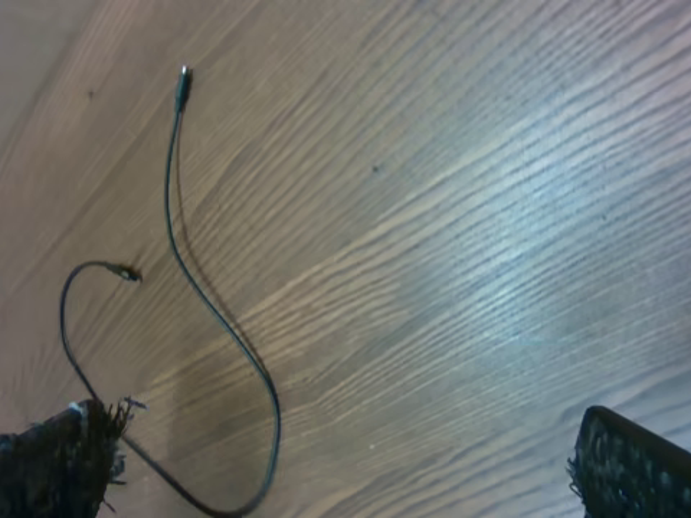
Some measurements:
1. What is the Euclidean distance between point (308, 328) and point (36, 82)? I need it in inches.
18.0
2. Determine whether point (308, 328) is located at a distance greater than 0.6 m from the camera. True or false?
false
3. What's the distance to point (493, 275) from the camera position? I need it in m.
0.295
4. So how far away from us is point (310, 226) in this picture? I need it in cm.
36.6
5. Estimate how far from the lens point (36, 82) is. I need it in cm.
54.6
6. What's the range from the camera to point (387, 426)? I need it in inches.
13.5
